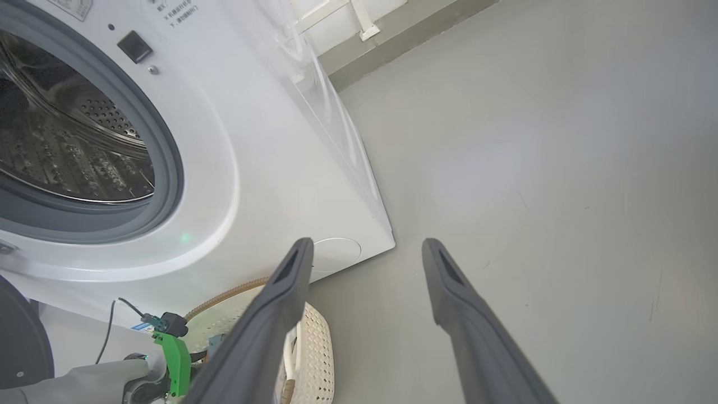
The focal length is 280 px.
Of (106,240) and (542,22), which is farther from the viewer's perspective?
(542,22)

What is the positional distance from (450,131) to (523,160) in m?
0.18

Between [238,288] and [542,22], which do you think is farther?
[542,22]

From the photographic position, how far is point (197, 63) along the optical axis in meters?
0.24

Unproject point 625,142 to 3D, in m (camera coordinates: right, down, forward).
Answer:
(0.413, -0.094, 0.410)

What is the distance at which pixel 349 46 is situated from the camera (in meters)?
0.96

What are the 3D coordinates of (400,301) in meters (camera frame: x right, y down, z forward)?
(0.067, 0.156, 0.440)

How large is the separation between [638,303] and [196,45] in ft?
1.72

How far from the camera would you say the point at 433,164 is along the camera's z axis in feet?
1.89

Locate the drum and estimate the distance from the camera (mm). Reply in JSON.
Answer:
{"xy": [67, 140], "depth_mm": 499}

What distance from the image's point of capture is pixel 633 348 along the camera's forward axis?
0.28 m

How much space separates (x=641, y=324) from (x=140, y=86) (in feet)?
1.89

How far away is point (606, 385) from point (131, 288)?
2.148 ft

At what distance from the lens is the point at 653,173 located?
1.206ft

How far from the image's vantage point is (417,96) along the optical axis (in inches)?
29.64

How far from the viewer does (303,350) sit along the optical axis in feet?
1.11

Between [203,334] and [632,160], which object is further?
[203,334]

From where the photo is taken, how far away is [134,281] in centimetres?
42.7
